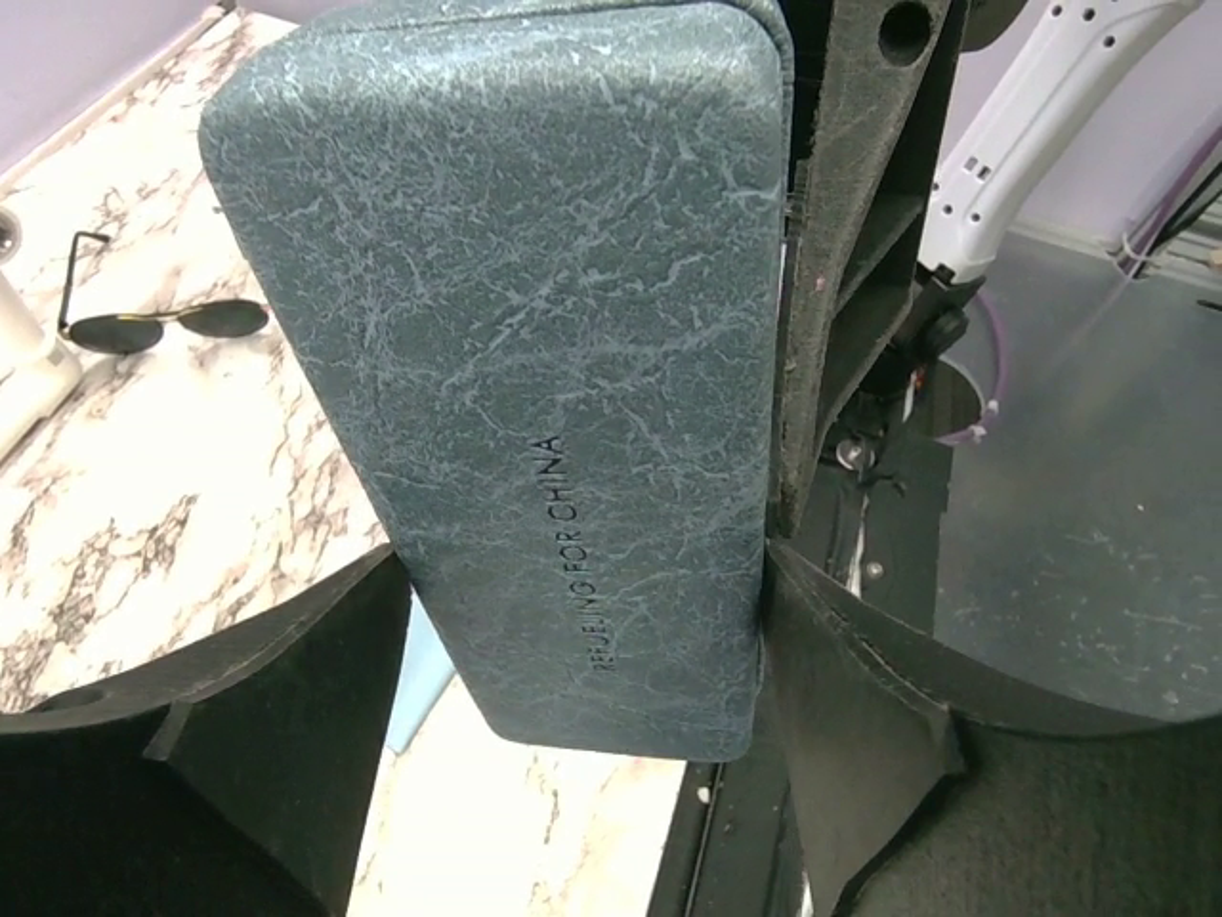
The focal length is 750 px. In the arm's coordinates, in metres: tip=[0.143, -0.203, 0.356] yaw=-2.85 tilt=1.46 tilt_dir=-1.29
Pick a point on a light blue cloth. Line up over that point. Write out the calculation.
Light blue cloth: at (426, 673)
Spot straight below the gripper: (583, 562)
Gap right in the image ≈ -0.081 m
Gap up in the image ≈ 0.088 m, ignoring height (the point only appears below the landing spot because of the viewpoint)
Image right, in the arm's axes = (cos(yaw), sin(yaw)) = (cos(-2.85), sin(-2.85)) = (-0.958, -0.287)
Image up, in the arm's axes = (-sin(yaw), cos(yaw)) = (0.287, -0.958)
Move = gap right × image right + gap up × image up = -0.081 × (-0.958, -0.287) + 0.088 × (0.287, -0.958) = (0.103, -0.061) m
New position = tip + move = (0.143, -0.203) + (0.103, -0.061) = (0.246, -0.264) m
Distance to move = √(0.103² + (-0.061)²) = 0.120 m
Lined up to begin with (within 0.02 m)? 0.120 ≥ 0.02, so no
